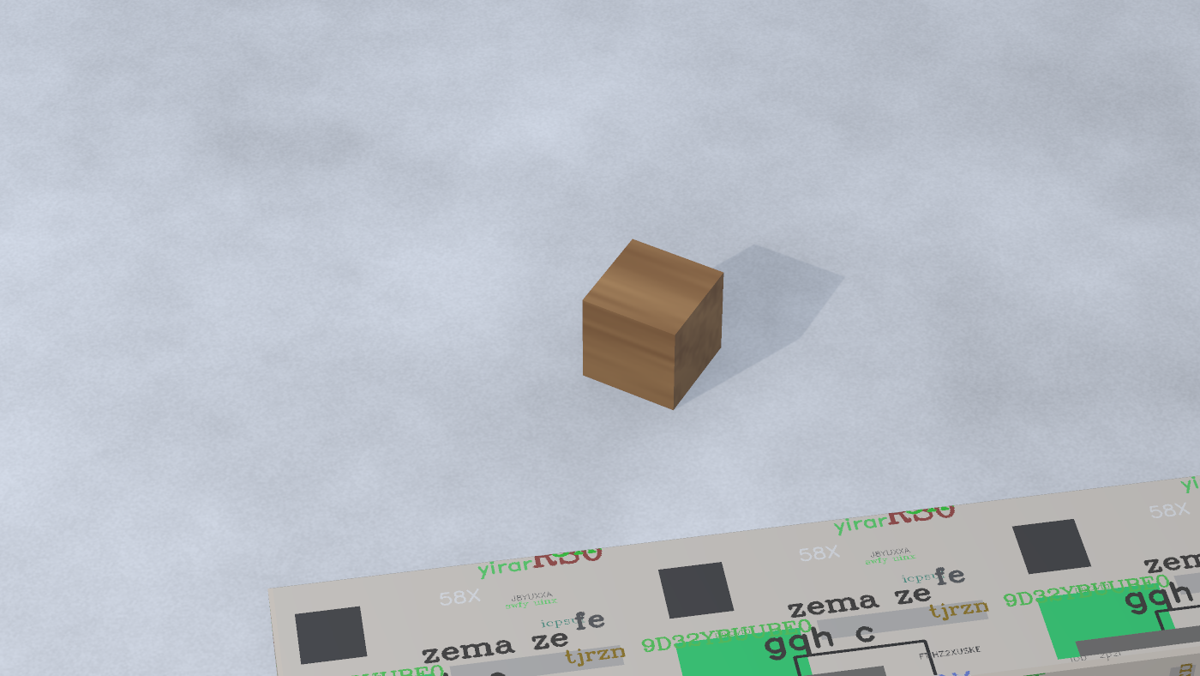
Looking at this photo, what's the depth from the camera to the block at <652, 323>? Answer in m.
About 0.671 metres
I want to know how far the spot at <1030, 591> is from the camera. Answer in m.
About 0.527 metres
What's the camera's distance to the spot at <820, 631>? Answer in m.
About 0.521 metres
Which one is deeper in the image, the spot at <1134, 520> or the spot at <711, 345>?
The spot at <711, 345>
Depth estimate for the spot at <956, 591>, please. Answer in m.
About 0.527 metres
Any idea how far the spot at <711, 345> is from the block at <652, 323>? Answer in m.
About 0.024 metres
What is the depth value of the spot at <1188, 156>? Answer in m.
About 0.744 metres
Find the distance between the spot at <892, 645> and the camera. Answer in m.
About 0.519 metres
